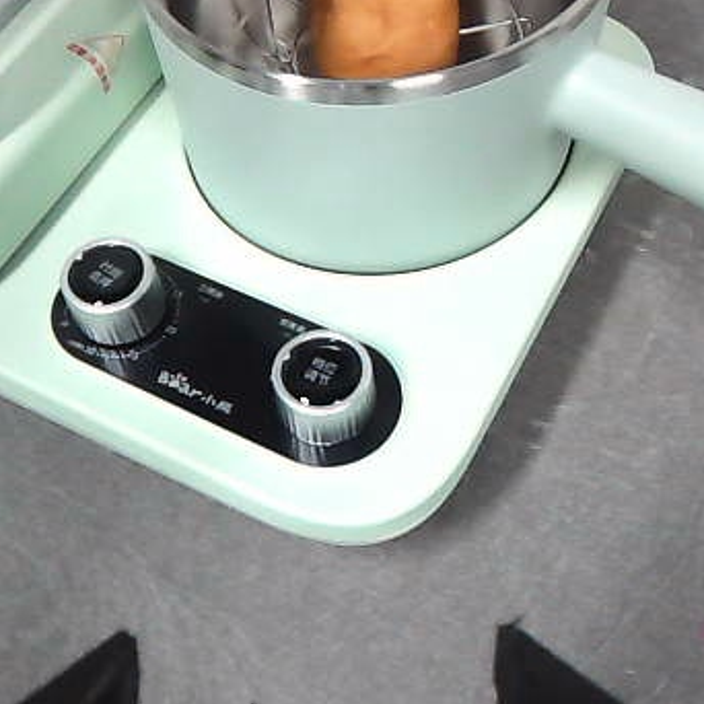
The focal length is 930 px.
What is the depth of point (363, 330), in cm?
32.7
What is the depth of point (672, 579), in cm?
33.5
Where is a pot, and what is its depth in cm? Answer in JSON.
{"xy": [398, 173], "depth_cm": 29.1}
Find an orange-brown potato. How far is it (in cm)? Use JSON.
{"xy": [383, 3], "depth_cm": 29.2}
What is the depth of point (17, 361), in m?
0.33
